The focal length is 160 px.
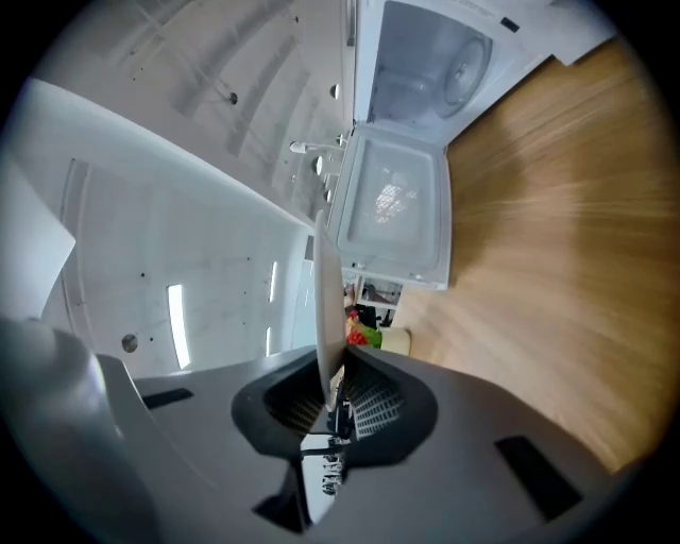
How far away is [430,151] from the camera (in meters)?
0.307

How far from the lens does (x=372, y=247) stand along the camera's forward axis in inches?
10.91

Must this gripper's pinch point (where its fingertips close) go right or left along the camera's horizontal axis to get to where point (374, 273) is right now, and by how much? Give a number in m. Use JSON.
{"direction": "right", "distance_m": 0.064}

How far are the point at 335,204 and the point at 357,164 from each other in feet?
0.356

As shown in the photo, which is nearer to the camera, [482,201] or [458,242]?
[482,201]

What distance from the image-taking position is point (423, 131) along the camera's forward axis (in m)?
0.294

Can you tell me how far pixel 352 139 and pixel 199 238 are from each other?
338.7 centimetres

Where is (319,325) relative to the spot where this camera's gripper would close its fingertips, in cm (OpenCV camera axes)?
(-0.5, -2.3, -2.5)

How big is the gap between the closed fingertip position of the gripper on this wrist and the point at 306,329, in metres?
5.678

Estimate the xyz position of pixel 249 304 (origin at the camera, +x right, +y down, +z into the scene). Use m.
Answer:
(-2.918, 1.114, 4.598)

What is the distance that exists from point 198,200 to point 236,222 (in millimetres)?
1393

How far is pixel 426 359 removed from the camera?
28.9cm

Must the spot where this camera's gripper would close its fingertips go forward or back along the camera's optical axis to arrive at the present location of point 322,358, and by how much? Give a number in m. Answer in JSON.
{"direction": "back", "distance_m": 0.027}

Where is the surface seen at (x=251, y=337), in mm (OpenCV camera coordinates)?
(-3045, 2302, 4756)

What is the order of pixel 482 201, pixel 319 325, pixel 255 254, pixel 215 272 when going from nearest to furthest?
pixel 319 325, pixel 482 201, pixel 215 272, pixel 255 254

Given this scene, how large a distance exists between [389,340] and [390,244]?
0.248 m

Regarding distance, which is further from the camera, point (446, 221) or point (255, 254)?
point (255, 254)

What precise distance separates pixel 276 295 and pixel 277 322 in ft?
3.483

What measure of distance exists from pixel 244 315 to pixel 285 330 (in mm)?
1617

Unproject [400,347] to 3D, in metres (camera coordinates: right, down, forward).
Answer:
(0.147, 0.198, 0.367)

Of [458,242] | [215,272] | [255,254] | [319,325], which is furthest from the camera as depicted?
[255,254]

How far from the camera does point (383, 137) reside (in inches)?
12.11

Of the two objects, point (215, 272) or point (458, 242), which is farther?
point (215, 272)

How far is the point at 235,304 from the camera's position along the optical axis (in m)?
3.910

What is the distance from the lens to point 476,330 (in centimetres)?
18.7

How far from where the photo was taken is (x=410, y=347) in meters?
0.368

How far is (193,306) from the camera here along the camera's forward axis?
245.9cm
